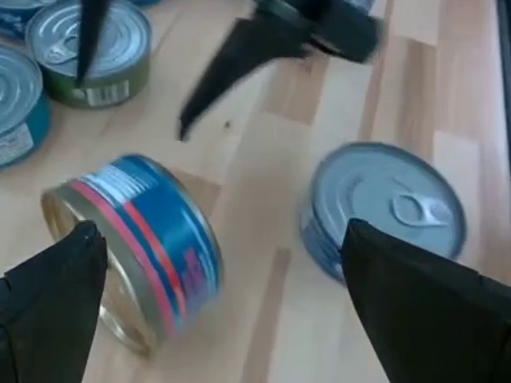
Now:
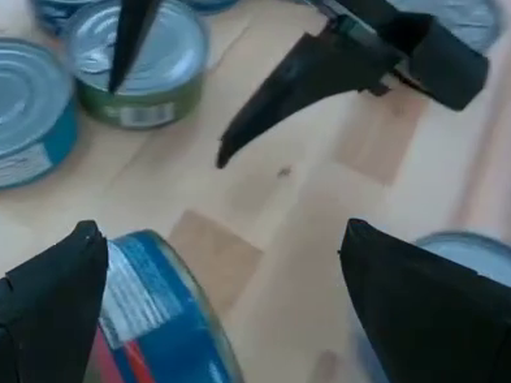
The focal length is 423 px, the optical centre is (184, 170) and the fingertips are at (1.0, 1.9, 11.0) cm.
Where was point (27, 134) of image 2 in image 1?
[13, 118]
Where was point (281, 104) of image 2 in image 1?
[227, 75]
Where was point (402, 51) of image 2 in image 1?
[314, 21]
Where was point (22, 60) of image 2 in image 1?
out of view
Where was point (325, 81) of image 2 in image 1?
[259, 53]
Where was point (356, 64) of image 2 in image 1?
[281, 36]
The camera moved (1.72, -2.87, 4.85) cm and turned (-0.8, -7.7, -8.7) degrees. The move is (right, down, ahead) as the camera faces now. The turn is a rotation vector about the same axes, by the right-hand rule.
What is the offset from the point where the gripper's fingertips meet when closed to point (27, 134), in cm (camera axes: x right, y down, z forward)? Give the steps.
Match in image 1: (13, 118)
Lens distortion: small
Without the rotation = (13, 118) rotated by (0.8, 7.7, 8.7) degrees = (85, 94)
Shift in x = 85 - 27 = 58 px
Pixels from centre = 85 - 184 = -99 px
Depth = (focal length * move right - pixels from centre * move ahead) / shift = (423 * 1.72 - (-99) * 4.85) / 58 = (727.56 - (-480.15)) / 58 = 1207.71 / 58 = 20.8 cm
Right of the camera = (x - centre x) * depth / focal length = (27 - 184) * 20.8 / 423 = -7.7 cm
Down from the camera = (y - centre y) * depth / focal length = (134 - 170) * 20.8 / 423 = -1.8 cm
Offset = (right, down, depth) - fingertips = (-7.7, -1.8, 20.8) - (1.0, 1.9, 11.0) = (-8.7, -3.7, 9.8) cm
Between the fingers? no
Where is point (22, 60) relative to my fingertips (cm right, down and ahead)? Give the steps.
Match in image 1: out of view, so can't triangulate
Depth by eye ~ 23.5 cm
Right of the camera = (x - centre x) * depth / focal length = (22 - 184) * 23.5 / 423 = -9.0 cm
Down from the camera = (y - centre y) * depth / focal length = (60 - 170) * 23.5 / 423 = -6.1 cm
Offset = (right, down, depth) - fingertips = (-9.0, -6.1, 23.5) - (1.0, 1.9, 11.0) = (-10.0, -8.0, 12.5) cm
Between the fingers? no
